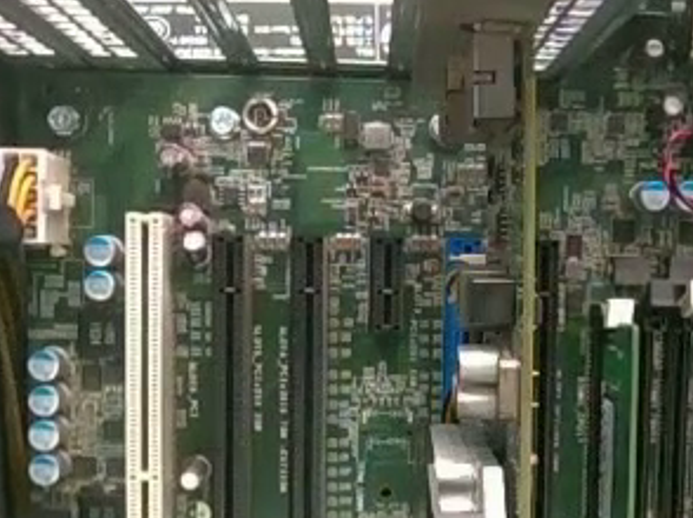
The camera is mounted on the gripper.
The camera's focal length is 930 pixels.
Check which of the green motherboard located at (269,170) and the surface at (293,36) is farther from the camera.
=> The green motherboard located at (269,170)
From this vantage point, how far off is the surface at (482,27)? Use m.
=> 0.140 metres
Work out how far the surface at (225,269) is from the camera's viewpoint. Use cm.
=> 24.7 centimetres
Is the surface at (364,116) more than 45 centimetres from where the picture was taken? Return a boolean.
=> False
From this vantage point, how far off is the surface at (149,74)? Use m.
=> 0.254 metres
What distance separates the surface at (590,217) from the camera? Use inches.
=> 9.8 inches
